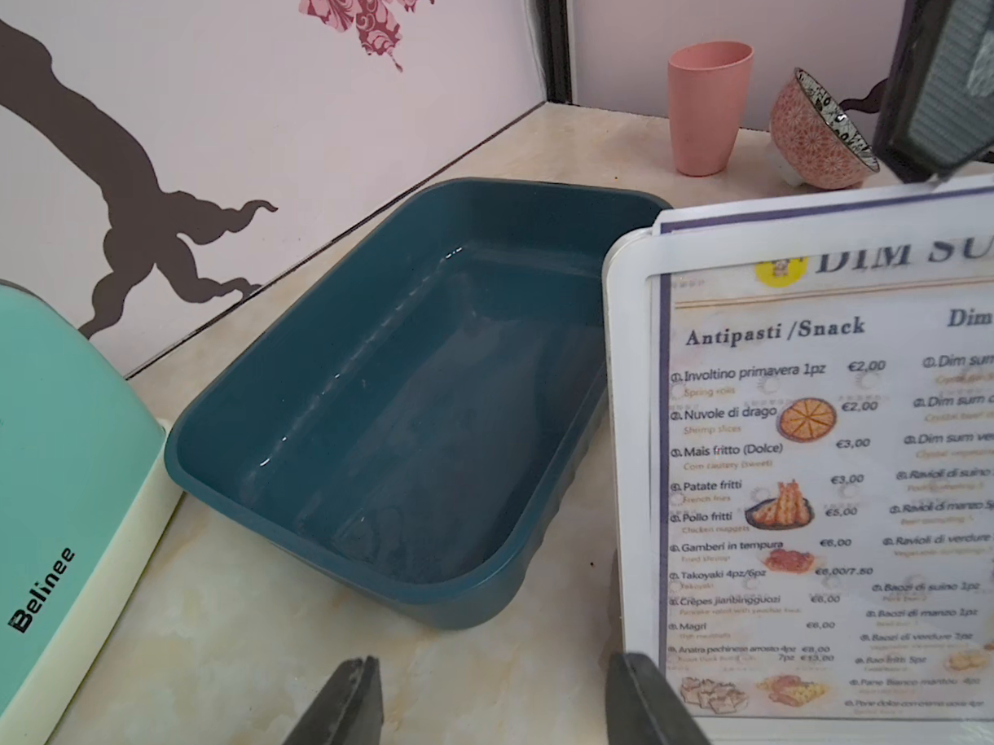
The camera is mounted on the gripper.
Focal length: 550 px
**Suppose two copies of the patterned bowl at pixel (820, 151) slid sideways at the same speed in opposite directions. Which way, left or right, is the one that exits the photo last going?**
left

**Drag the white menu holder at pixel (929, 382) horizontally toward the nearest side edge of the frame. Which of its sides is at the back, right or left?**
left

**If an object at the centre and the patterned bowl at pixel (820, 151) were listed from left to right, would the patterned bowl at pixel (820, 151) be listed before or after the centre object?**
after

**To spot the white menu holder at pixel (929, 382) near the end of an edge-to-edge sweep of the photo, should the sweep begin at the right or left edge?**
left

